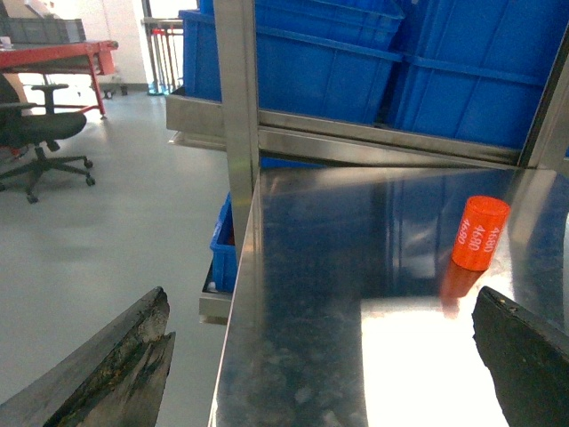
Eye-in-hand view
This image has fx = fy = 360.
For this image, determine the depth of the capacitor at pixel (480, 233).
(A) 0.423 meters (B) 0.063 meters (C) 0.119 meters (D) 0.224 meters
(A)
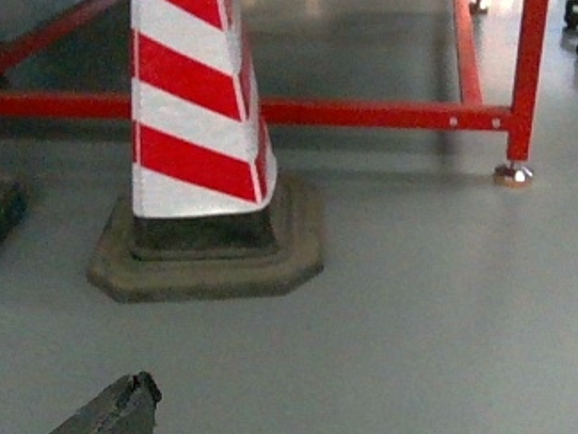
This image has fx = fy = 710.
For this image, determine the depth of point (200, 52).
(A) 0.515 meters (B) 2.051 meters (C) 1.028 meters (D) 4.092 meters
(C)
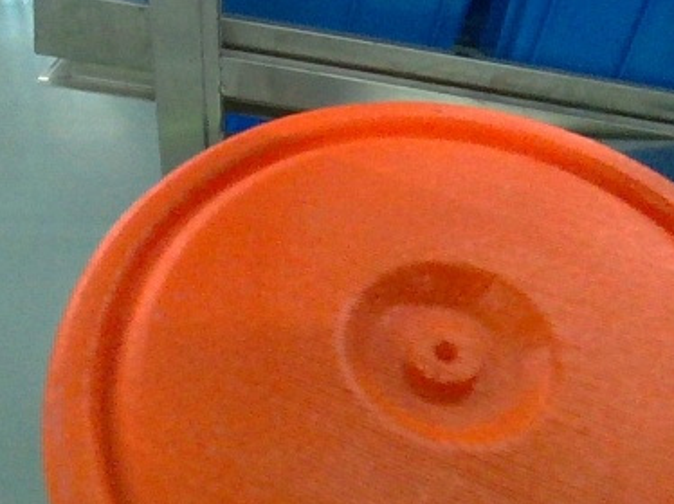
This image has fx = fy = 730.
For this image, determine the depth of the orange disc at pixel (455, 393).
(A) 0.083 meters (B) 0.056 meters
(A)
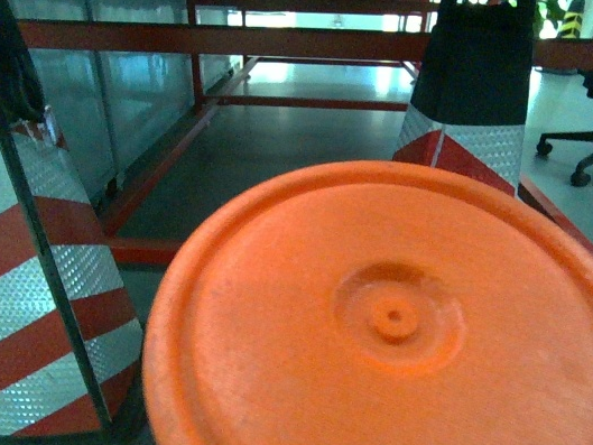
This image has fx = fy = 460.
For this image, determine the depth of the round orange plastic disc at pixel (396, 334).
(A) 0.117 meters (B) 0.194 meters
(A)
